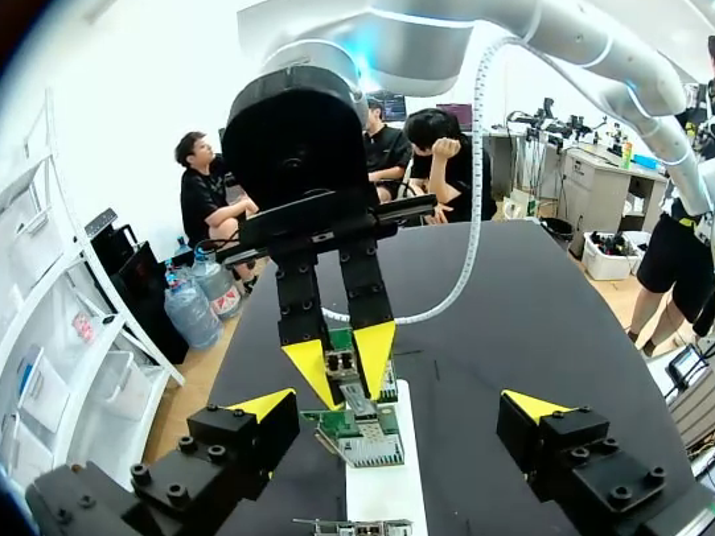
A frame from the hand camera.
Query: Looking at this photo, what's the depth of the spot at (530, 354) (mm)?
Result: 318 millimetres
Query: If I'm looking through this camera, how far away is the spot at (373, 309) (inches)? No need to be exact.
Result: 6 inches
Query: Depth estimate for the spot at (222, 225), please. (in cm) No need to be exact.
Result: 146 centimetres
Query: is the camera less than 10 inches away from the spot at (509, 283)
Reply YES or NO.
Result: NO
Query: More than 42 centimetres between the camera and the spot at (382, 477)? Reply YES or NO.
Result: NO
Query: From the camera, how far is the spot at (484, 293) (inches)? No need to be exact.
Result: 17 inches
